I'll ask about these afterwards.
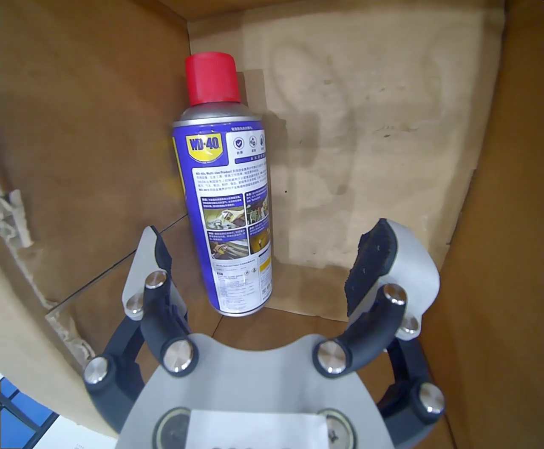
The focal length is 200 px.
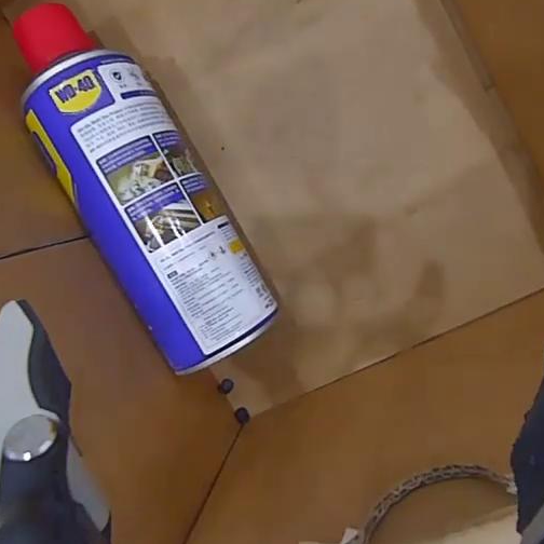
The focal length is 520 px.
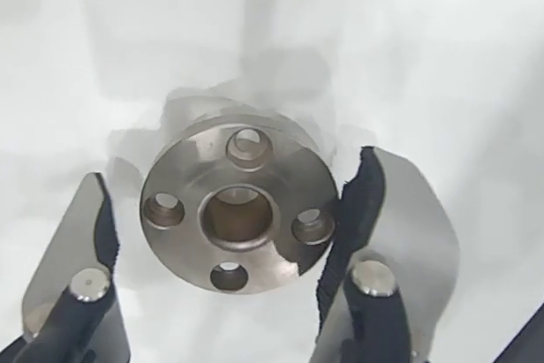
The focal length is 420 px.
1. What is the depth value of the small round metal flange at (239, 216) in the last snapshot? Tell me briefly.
11.9 cm or so.
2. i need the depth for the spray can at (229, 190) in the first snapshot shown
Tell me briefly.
I'd estimate 13.0 cm.
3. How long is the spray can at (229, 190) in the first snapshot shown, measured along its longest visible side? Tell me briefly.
Around 19.2 cm long.
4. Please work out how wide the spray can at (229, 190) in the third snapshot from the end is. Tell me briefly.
Best guess: 5.9 cm.
